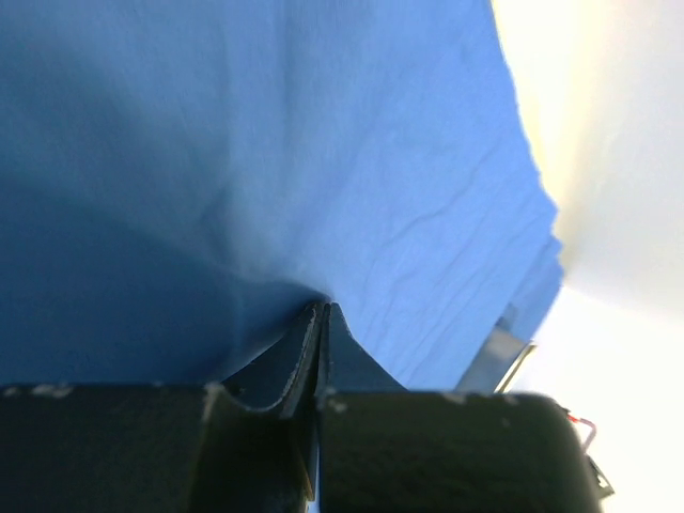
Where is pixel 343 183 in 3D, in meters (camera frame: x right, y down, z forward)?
(0.001, -0.024, 0.130)

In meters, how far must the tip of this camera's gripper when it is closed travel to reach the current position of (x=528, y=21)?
0.14

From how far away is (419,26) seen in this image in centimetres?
12.1

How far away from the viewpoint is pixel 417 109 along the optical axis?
0.14 meters

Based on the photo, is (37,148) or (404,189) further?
(404,189)

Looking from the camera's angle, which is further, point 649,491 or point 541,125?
point 649,491

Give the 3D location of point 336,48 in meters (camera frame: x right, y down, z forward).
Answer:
(-0.001, -0.053, 0.104)

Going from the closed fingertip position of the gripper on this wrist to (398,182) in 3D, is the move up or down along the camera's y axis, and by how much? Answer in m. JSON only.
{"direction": "up", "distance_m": 0.046}

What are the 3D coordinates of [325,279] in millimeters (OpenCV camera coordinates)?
(-5, 6, 148)

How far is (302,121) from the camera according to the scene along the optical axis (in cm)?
10.7

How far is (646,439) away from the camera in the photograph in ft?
2.72

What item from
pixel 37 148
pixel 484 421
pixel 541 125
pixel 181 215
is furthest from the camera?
pixel 541 125

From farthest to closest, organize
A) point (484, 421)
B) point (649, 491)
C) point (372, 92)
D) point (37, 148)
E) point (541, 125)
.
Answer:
point (649, 491) > point (541, 125) > point (372, 92) > point (37, 148) > point (484, 421)

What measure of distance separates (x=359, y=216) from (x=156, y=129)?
0.08 m

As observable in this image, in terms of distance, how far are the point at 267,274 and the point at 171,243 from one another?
35mm

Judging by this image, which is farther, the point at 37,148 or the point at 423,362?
the point at 423,362

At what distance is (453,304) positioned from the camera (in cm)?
27.4

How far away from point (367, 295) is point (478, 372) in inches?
9.98

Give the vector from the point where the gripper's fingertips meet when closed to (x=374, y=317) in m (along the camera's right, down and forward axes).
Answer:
(0.021, 0.009, 0.045)

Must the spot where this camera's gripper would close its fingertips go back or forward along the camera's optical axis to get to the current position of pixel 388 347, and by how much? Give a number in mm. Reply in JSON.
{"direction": "forward", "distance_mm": 78}

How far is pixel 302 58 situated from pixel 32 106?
2.22 inches

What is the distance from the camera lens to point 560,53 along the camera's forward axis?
0.20m

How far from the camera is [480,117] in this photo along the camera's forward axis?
175mm

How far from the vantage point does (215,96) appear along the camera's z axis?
8.7cm

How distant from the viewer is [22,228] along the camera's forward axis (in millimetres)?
72
